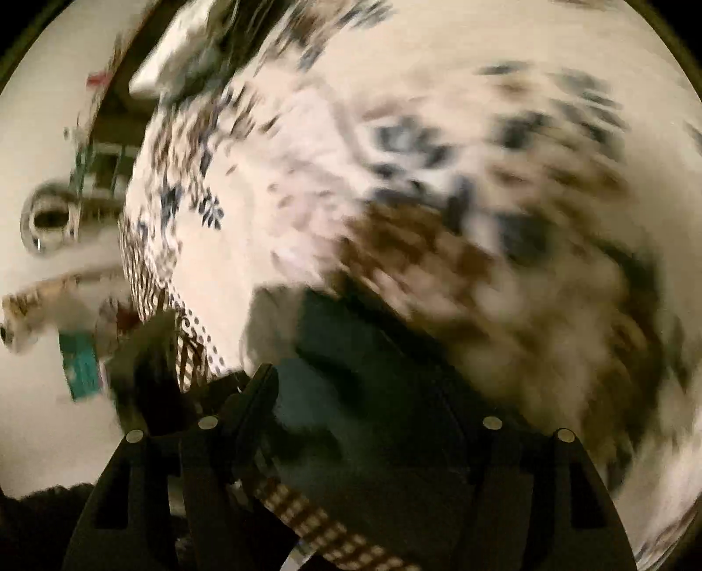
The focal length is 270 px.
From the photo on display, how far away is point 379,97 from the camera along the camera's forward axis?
6.67 inches

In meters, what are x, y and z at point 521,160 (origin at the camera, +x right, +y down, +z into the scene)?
(0.112, -0.090, 0.132)

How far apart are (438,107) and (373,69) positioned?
0.074 m

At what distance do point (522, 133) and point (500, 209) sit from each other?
6.0 cm

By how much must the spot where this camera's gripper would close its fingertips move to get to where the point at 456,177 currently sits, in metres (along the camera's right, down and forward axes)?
(0.070, -0.117, 0.028)

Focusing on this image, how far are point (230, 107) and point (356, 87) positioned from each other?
196 millimetres

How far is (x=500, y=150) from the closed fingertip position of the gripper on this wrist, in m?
0.167

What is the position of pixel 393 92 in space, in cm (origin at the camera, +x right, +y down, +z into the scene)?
(3.4, -16.1, 16.3)

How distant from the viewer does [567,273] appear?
0.427 feet

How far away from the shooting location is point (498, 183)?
144 mm

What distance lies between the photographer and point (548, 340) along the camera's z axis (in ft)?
0.463

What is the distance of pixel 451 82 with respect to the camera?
5.54 inches

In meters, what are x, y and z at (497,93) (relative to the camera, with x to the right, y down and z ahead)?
(0.104, -0.145, 0.127)

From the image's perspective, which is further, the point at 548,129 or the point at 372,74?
the point at 372,74

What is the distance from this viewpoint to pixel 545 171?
12.6 cm

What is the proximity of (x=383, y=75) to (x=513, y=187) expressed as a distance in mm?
138

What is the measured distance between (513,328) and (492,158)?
113 millimetres

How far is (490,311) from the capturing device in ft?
0.526

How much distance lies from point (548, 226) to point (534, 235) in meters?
0.012

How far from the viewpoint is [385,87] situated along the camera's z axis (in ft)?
0.541

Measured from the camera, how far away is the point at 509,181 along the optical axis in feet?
0.461
